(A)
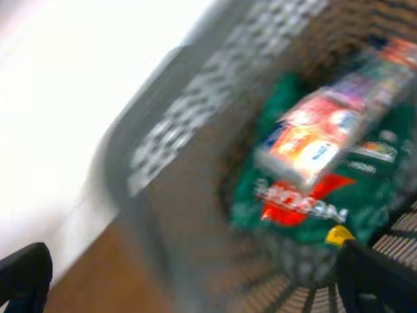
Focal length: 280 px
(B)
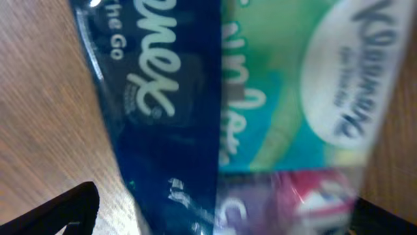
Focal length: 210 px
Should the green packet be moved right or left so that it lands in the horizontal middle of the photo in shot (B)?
Left
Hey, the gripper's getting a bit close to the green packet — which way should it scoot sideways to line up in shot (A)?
Right
